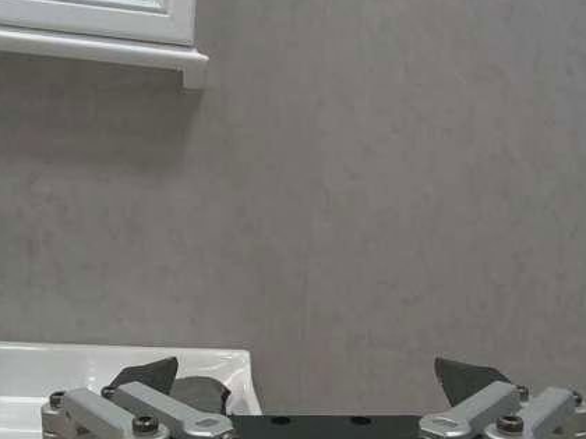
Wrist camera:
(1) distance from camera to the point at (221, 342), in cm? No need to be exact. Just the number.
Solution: 75
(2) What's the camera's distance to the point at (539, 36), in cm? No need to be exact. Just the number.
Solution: 85
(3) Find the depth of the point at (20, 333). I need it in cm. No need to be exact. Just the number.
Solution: 70
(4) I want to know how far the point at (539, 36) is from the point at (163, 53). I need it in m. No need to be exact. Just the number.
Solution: 0.58
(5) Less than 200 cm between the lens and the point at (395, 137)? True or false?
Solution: True.
